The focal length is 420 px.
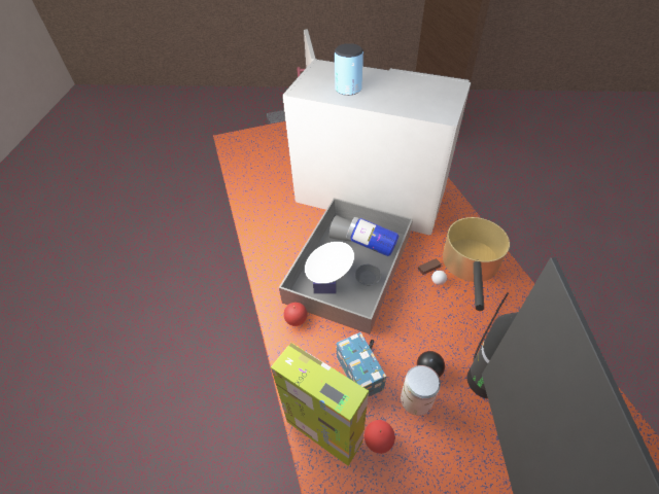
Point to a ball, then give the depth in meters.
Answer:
(431, 361), 0.967 meters

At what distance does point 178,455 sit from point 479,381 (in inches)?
55.95

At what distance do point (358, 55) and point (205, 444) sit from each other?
165.8 centimetres

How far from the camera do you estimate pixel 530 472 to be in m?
0.650

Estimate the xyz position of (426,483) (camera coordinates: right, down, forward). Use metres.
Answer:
(0.201, 0.489, 0.861)

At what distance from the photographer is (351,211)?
4.392ft

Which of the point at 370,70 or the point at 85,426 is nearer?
the point at 370,70

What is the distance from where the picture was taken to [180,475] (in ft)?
5.667

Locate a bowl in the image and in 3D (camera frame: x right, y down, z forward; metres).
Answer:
[330, 262], at (0.001, 0.045, 1.176)

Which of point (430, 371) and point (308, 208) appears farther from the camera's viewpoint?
point (308, 208)

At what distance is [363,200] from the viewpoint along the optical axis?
1.311 m

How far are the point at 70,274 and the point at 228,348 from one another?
1123 millimetres

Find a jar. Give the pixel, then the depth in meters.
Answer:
[372,236], 1.171 meters

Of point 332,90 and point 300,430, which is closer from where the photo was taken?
point 300,430

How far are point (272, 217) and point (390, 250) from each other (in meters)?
0.436

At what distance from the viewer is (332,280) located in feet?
3.681

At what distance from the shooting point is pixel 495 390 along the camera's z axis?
30.93 inches

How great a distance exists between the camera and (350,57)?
1048 millimetres

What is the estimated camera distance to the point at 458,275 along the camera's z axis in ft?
3.930

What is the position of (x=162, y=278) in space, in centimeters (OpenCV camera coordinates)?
(-96.9, 18.2, 241.0)
